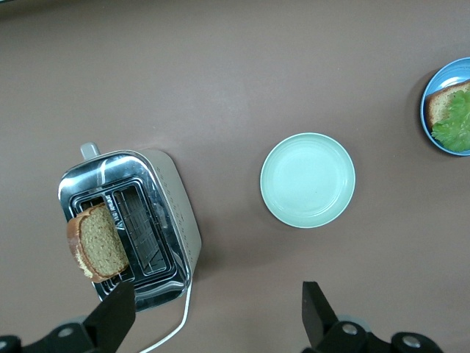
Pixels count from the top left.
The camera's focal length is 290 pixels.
> If the toaster were slid sideways to the farther side edge of the photo, which edge would it reach, right or left?
right
> To find the toaster in a copy of this photo flipped top-to-bottom, should you look on the right or left?
left
> If the pale green plate @ (307, 183) were pushed sideways toward the image's middle, would it go left or right?
left
